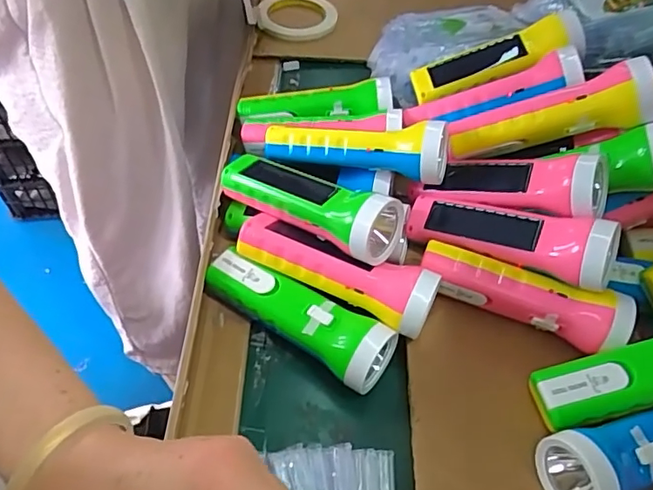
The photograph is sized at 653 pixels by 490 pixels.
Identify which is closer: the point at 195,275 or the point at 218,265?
the point at 218,265

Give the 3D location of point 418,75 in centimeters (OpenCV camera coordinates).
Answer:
(9.4, -17.4, 54.8)

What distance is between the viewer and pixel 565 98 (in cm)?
43.2

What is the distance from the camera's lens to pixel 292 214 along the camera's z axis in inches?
16.97

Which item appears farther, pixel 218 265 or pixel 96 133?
pixel 96 133

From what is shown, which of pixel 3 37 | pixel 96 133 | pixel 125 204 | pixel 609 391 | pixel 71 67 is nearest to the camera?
pixel 609 391

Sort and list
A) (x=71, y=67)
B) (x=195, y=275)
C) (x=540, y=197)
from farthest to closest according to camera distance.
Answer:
(x=195, y=275) → (x=71, y=67) → (x=540, y=197)

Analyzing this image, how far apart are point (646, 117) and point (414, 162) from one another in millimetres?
182

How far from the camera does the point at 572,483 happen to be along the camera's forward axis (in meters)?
0.34

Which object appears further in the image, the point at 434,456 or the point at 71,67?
the point at 71,67

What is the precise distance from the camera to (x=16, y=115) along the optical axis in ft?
2.09

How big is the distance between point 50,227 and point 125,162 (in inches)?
30.65

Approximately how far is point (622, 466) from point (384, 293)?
188 mm

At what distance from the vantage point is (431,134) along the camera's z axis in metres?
0.44

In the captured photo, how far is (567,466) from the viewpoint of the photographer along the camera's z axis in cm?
34.5

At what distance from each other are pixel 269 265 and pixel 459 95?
0.773 ft

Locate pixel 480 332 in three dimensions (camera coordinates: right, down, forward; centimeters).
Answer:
(12.2, 6.9, 42.1)

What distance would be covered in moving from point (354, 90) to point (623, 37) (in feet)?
0.86

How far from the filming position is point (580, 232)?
0.40 meters

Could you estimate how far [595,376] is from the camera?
370 mm

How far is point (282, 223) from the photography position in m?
0.44

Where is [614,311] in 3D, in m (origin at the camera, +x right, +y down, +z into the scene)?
(0.210, 0.049, 0.391)

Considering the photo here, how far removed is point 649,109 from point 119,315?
33.36 inches
